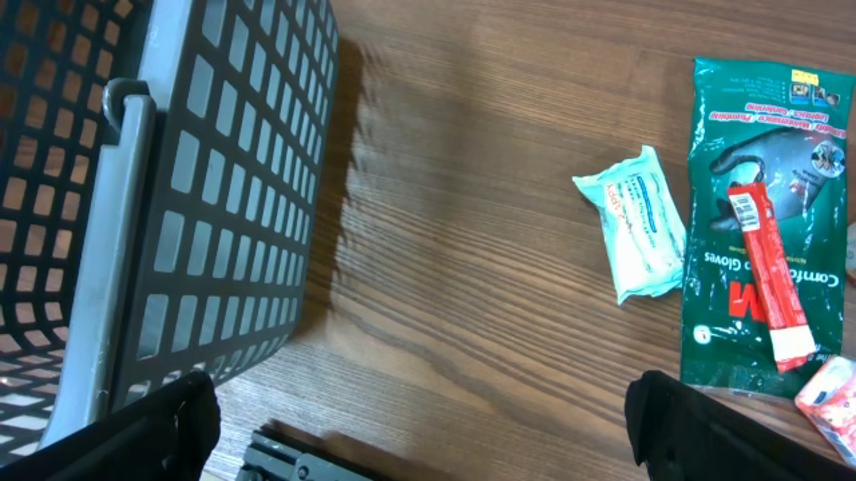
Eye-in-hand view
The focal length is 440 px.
**fingertips to the small teal packet located at column 625, row 191, forward component along the gripper's axis only, in mm?**
272

**Quick one: lateral offset from the jaws to the grey basket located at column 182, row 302, in mm? Positive means right.**
-115

**Tell me how much farther the gripper must advance to line up with the grey basket. Answer in mm.**
98

**how far do the fingers have to go forward to get to the red stick packet located at column 792, row 338
Answer in mm.**
205

